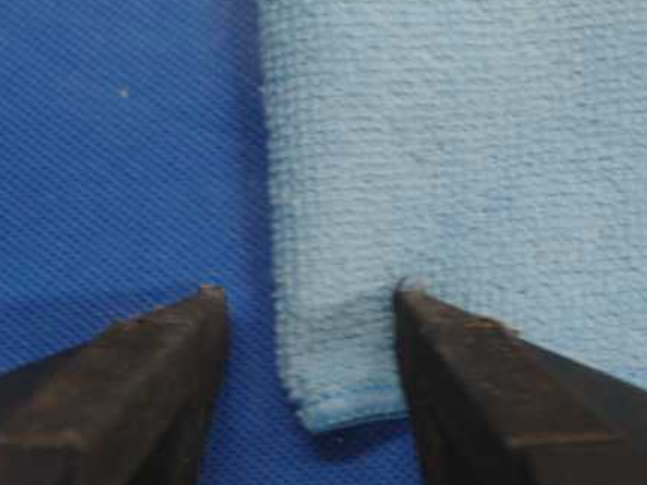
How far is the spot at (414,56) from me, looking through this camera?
~16.5 centimetres

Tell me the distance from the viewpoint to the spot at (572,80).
~16.7 centimetres

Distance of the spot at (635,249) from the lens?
~16.3 centimetres

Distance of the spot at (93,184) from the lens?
~16.7 centimetres

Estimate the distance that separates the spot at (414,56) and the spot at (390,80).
~0.6 centimetres

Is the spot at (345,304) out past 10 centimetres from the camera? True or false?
True

